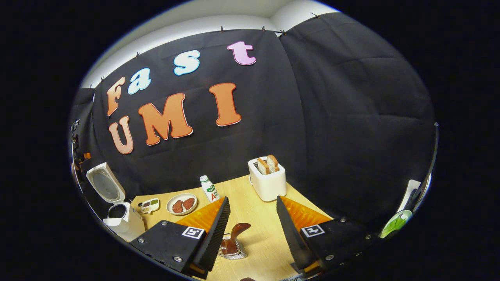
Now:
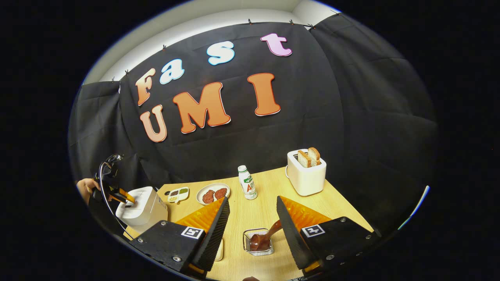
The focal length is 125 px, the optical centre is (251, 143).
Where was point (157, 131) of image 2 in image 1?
[124, 143]
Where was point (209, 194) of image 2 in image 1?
[178, 204]
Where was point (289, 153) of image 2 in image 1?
[249, 162]
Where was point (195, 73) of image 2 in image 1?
[160, 83]
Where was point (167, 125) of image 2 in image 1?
[133, 136]
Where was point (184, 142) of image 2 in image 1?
[150, 154]
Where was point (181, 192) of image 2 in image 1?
[153, 203]
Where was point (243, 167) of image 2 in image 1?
[205, 177]
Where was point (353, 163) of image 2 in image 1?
[318, 166]
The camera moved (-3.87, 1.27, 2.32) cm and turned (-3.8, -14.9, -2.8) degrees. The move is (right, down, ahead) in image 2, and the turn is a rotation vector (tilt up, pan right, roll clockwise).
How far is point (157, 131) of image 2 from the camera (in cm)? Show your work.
In image 1: (124, 143)
Lens distortion: too large to triangulate
Depth ≈ 74.1 cm
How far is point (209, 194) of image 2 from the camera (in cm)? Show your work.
In image 1: (178, 204)
Lens distortion: too large to triangulate
Depth ≈ 62.7 cm
